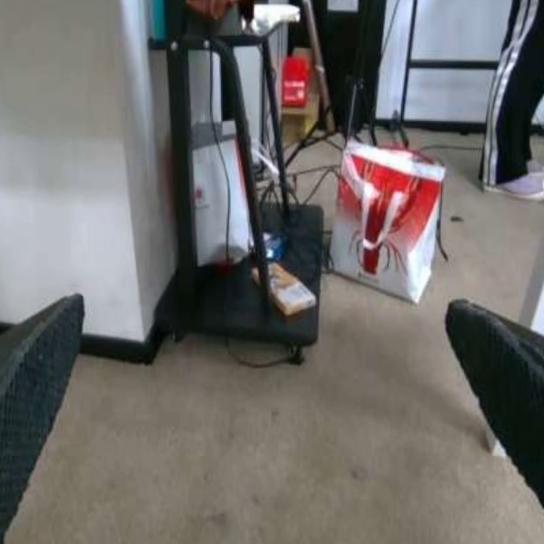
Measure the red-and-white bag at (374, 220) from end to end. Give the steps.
True span: about 28.5 cm
Edge pixels: (335, 215), (436, 228)
Span in pixels = sqrt((436 - 335)^2 + (228 - 215)^2) = 102 px
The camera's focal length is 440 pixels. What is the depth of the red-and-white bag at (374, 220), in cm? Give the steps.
Distance = focal length * true span / span in pixels = 440 * 28.5 / 102 = 122.9 cm
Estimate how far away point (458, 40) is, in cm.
252.2
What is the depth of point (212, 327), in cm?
111.5
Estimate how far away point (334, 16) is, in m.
2.538
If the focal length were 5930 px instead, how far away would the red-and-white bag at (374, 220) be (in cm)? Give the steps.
Distance = focal length * true span / span in pixels = 5930 * 28.5 / 102 = 1656.9 cm
